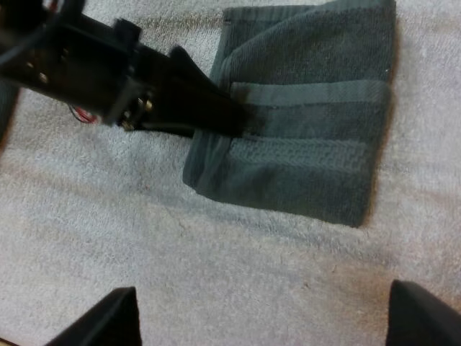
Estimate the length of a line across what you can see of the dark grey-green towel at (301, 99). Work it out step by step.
Physical size ≈ 14.0 cm
Edge pixels: (217, 83), (386, 116)
Apparent size = sqrt((386 - 217)^2 + (116 - 83)^2) = 172 px
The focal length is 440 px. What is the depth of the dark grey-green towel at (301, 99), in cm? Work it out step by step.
Depth = focal length * physical size / apparent size = 440 * 14.0 / 172 = 35.8 cm
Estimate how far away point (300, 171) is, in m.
0.334
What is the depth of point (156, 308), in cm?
37.2
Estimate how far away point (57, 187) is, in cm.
42.7
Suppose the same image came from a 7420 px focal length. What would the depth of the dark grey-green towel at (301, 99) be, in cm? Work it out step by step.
Depth = focal length * physical size / apparent size = 7420 * 14.0 / 172 = 604.0 cm
